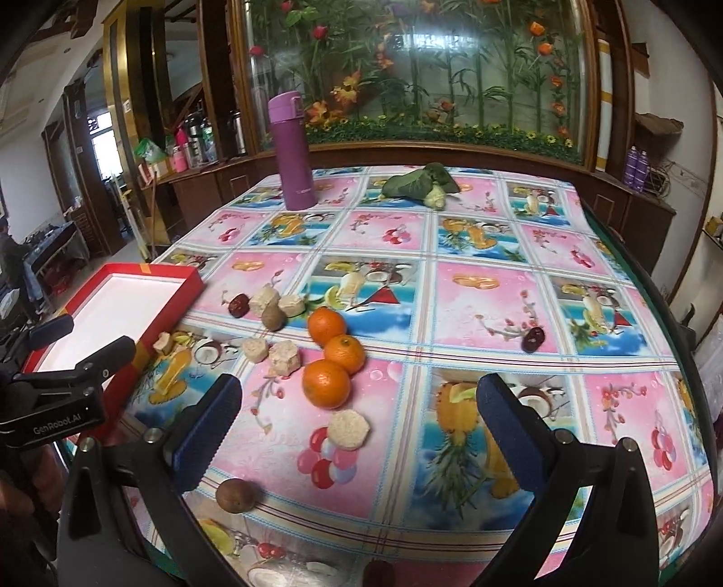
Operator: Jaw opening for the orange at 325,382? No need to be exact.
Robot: 0.03 m
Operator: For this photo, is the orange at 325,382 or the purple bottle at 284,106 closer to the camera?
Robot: The orange
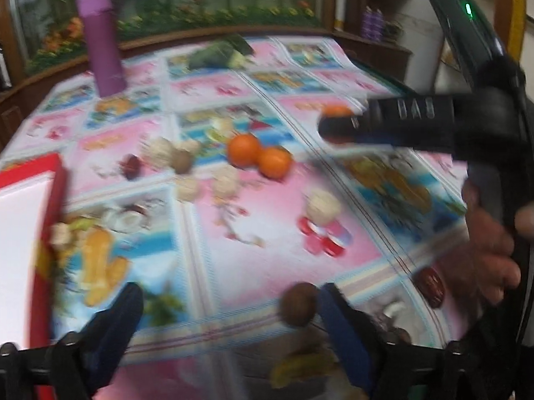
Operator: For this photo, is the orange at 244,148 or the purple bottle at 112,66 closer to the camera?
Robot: The orange
